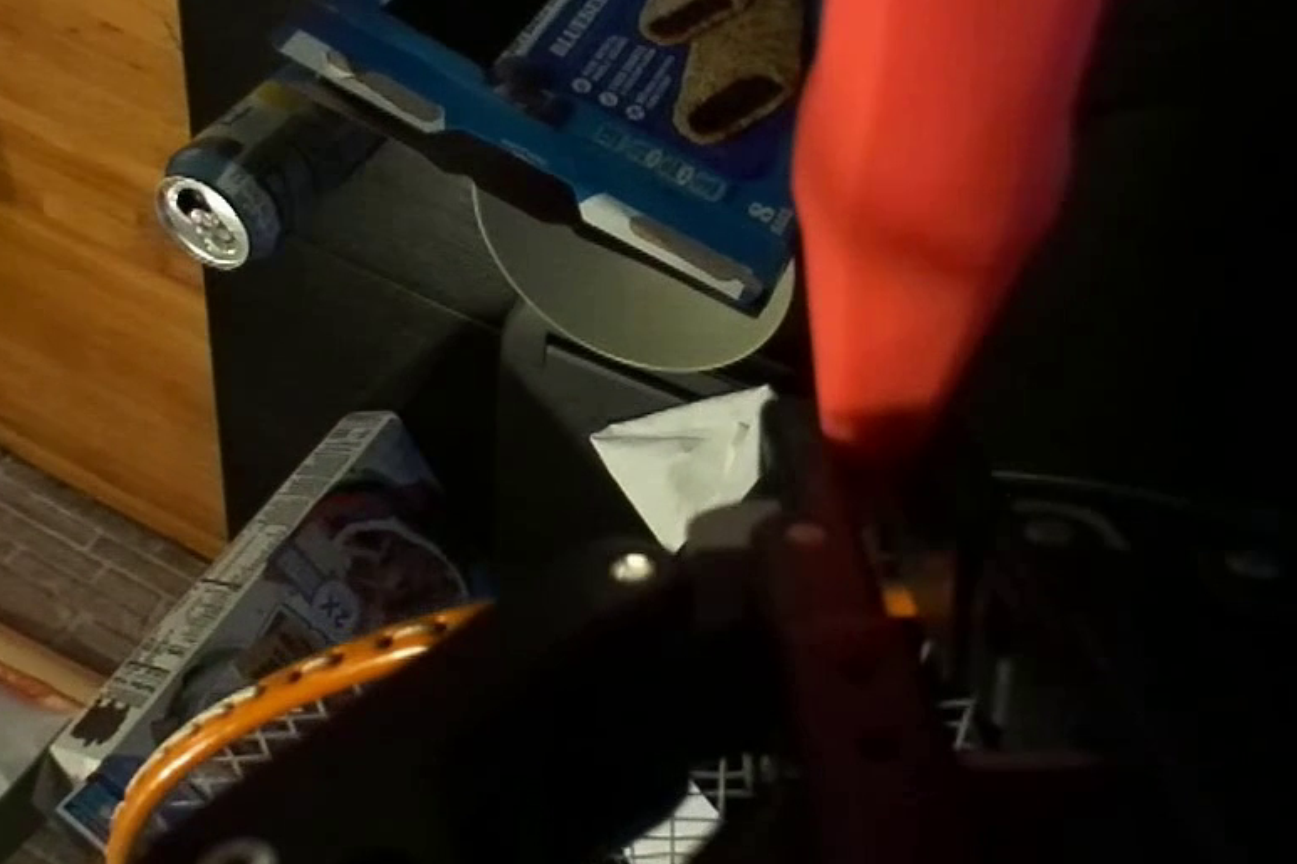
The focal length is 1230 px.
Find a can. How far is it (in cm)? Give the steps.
Location: (242, 185)
Endpoints: (214, 124), (306, 216)
Apparent span = √((306 - 214)² + (216 - 124)²) = 130 px
Actual span ≈ 6.6 cm
Depth = focal length · actual span / apparent span = 1230 · 6.6 / 130 = 62.4 cm
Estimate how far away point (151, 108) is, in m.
2.122
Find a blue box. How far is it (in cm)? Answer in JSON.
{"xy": [562, 31], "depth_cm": 49.4}
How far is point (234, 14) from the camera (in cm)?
71.5
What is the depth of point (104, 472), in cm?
320.3
